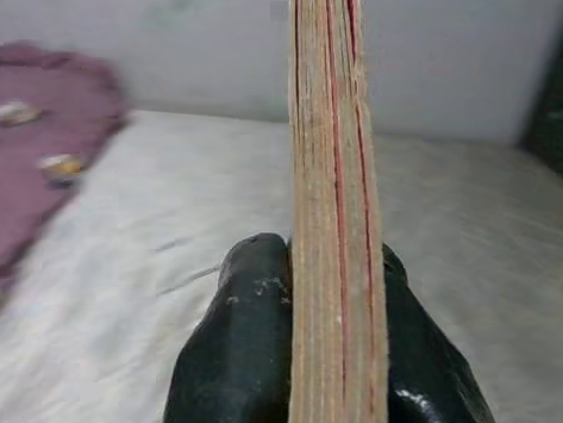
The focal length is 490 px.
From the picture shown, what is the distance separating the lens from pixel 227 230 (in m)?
0.896

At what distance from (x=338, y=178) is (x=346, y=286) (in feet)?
0.052

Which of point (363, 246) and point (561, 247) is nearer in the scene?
point (363, 246)

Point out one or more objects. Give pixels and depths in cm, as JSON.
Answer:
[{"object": "book", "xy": [336, 242], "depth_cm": 6.5}]

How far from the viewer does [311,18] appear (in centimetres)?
8.7

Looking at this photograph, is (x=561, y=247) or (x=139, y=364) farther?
(x=561, y=247)

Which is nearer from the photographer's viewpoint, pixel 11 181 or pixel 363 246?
pixel 363 246

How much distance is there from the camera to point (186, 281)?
753mm

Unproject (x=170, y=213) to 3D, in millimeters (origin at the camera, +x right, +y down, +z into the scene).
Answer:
(-212, 5, 925)

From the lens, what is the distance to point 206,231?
34.96 inches

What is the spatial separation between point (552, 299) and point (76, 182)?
3.042ft

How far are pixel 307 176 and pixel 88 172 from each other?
1059 mm

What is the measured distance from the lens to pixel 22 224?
80.8cm

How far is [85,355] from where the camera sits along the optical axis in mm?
599

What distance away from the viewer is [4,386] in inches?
21.42

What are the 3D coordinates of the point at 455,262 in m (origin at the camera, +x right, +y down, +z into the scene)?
(0.321, 0.095, 0.897)

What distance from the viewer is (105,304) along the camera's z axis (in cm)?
68.7

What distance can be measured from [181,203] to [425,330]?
0.927m
